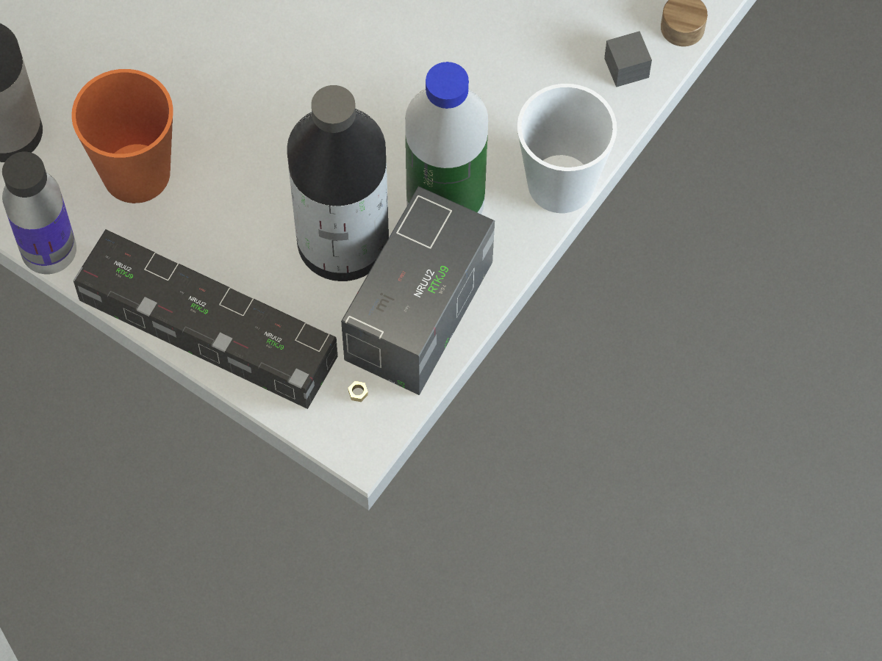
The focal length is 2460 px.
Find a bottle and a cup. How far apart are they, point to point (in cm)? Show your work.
Bottle: at (447, 139), depth ≈ 173.6 cm
Cup: at (126, 127), depth ≈ 186.8 cm
Gap across the image ≈ 24.4 cm
Depth gap = 186.8 - 173.6 = 13.2 cm
Straight-line distance = sqrt(gap across the image^2 + depth gap^2) = sqrt(24.4^2 + 13.2^2) = 27.7 cm
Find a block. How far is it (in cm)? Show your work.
Position in the image: (628, 59)
Edge pixels: (621, 36), (634, 82)
Apparent span = sqrt((634 - 621)^2 + (82 - 36)^2) = 48 px
Real span ≈ 3.7 cm
Distance = focal length * real span / apparent span = 2460 * 3.7 / 48 = 189.6 cm
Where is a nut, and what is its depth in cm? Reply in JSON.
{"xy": [358, 385], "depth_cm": 180.7}
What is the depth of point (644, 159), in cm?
274.0
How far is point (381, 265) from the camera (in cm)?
177.1
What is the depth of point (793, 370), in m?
2.636
